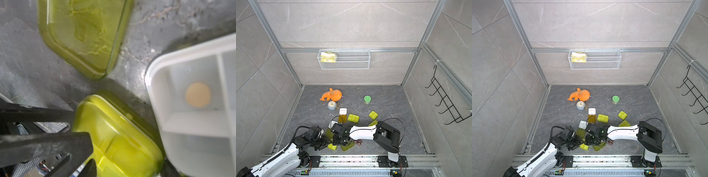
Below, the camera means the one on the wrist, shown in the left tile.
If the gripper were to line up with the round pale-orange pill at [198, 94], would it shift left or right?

right

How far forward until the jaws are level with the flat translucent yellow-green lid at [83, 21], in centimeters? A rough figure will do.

Something like 4 cm.

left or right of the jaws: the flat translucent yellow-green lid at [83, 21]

For the flat translucent yellow-green lid at [83, 21], it's left.

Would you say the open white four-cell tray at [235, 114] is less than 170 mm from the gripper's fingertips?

yep

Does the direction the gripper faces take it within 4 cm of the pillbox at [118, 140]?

yep

